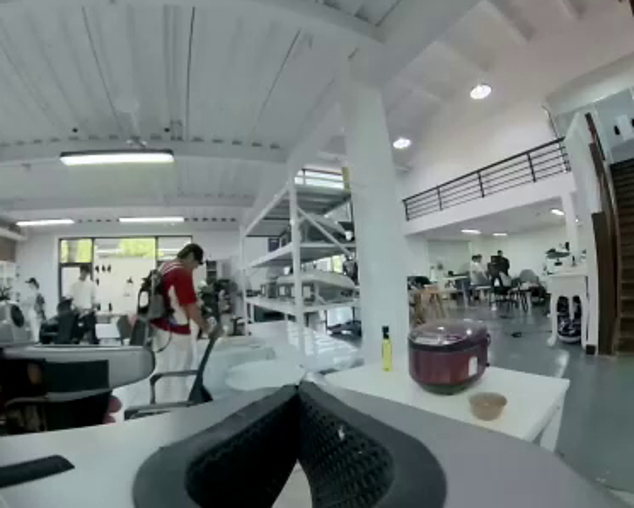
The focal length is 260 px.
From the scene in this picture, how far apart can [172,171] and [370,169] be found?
10.141 feet

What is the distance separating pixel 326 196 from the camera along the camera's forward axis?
2.057 meters

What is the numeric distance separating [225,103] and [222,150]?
0.766 m

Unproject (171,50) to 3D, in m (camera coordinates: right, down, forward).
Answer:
(-1.032, -1.493, 1.416)

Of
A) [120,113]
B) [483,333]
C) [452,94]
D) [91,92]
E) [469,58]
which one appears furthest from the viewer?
[452,94]

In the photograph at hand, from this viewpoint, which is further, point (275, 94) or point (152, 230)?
point (152, 230)

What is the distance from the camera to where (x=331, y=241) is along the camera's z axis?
1.776 m

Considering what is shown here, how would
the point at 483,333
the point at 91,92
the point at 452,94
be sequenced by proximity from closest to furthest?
1. the point at 483,333
2. the point at 91,92
3. the point at 452,94

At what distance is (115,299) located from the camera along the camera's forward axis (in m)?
5.167

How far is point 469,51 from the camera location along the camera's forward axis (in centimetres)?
485.1

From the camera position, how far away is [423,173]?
8.029 meters

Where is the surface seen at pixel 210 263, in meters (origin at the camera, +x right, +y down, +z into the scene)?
(-2.448, 0.212, 5.616)

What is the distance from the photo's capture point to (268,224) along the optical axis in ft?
8.880

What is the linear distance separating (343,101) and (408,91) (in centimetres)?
600.9

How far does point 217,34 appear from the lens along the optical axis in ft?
4.535

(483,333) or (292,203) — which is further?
(292,203)

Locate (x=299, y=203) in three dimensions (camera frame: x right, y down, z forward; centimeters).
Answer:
(-15.1, -43.4, 218.5)

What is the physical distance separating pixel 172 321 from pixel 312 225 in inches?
57.70

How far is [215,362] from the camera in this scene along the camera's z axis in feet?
6.168

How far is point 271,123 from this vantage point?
101.20 inches

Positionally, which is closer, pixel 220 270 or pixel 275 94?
pixel 275 94

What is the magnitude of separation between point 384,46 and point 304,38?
0.567 metres

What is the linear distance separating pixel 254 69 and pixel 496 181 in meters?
6.651
